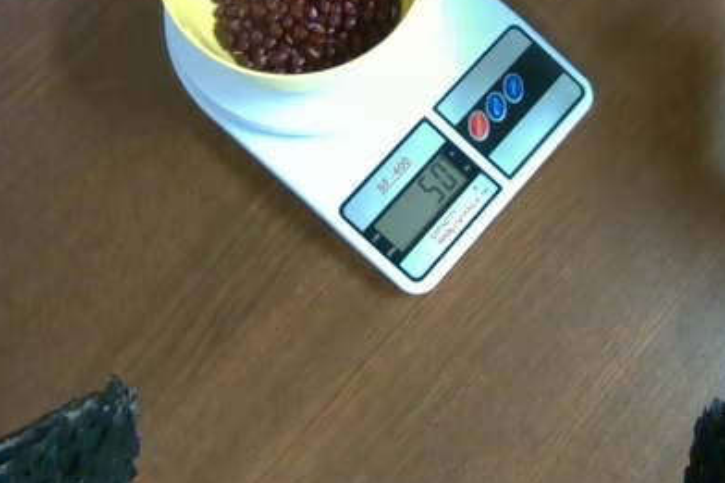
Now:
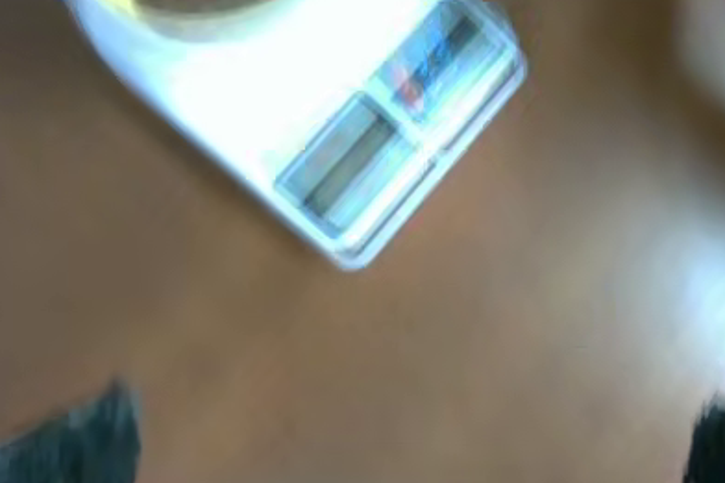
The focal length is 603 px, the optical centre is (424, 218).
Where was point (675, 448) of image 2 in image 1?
out of view
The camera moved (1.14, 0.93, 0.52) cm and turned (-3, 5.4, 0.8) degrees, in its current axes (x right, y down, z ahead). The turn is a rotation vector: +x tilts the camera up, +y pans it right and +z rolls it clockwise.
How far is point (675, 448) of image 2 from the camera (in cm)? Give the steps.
In image 1: out of view, so can't triangulate
Estimated depth ≈ 32.2 cm
